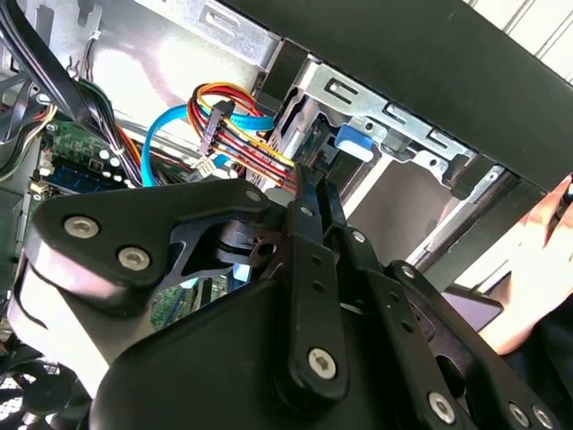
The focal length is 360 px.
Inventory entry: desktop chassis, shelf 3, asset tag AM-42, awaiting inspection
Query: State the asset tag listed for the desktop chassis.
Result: The asset tag is AM-42.
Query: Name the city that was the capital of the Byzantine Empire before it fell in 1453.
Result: The capital was Constantinople.
Query: Measure how far point (473, 399) and the point at (474, 309) are from each other. Measure in cm. Roughly is fine.
Result: 44 cm
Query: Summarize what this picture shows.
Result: A black mechanical gripper is held over an open metal computer case with wiring, a green circuit board and a drive bay inside, while part of a person's hand shows at the right.
Query: I need to know which of point (473, 399) and the point at (354, 144) is farther from the camera.
Result: the point at (354, 144)
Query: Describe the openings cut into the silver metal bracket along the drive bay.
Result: The bracket has elongated slots cut into it.
Query: Work out how far the point at (474, 309) is from the camera's viewpoint. Measure in cm. Roughly is fine.
Result: 46 cm
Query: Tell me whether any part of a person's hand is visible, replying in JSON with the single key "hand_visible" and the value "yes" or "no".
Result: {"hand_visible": "yes"}
